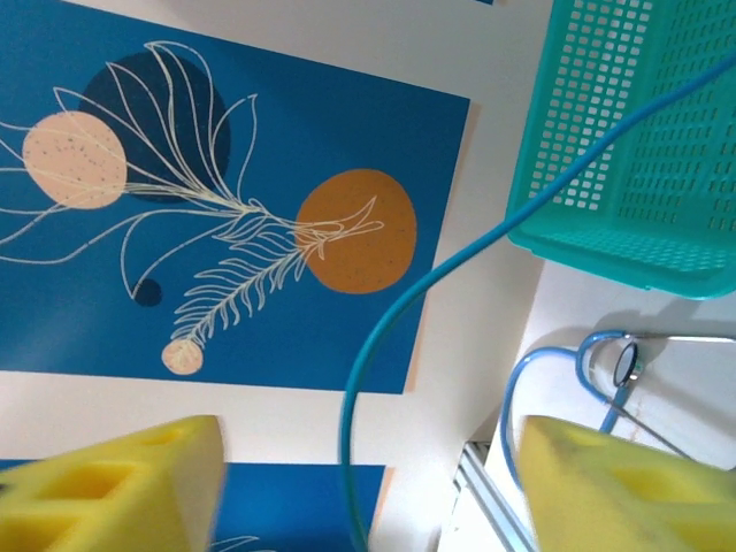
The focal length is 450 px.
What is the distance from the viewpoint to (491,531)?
619 millimetres

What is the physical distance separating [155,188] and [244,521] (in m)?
0.494

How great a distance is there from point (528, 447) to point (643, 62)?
50.9cm

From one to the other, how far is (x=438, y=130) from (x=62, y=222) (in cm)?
45.1

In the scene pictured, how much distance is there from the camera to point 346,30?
508mm

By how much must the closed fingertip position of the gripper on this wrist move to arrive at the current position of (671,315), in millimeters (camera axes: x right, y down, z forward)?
(272, 2, 307)

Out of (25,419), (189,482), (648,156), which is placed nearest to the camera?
(189,482)

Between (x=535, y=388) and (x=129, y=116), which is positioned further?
(x=535, y=388)

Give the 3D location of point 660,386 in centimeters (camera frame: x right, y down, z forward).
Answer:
(26.5, 10.0, 40.2)

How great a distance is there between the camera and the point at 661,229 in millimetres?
416

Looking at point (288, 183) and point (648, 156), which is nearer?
point (648, 156)

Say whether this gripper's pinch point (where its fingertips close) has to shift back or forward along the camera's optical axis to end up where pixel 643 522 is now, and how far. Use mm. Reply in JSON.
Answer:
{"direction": "back", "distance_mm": 38}

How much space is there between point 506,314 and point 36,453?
2.146ft

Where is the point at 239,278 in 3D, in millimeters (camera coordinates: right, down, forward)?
(-157, 4, 562)

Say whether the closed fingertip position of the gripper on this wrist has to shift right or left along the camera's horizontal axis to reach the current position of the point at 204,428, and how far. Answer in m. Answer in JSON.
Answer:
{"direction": "left", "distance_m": 0.032}

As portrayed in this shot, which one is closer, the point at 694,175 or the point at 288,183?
the point at 694,175

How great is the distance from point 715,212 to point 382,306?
14.64 inches

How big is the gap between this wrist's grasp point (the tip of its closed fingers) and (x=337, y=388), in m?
0.555

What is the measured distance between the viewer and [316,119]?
0.528m

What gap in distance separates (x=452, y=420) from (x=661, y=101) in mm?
494

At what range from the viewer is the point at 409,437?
2.248 ft

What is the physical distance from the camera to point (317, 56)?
0.509 meters

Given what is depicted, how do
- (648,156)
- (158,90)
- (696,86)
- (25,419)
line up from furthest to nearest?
(25,419)
(158,90)
(648,156)
(696,86)

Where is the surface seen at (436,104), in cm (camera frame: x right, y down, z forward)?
(8.7, -21.0, 55.2)

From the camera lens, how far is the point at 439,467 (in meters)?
0.717

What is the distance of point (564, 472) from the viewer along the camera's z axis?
70 millimetres

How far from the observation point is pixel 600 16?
446 mm
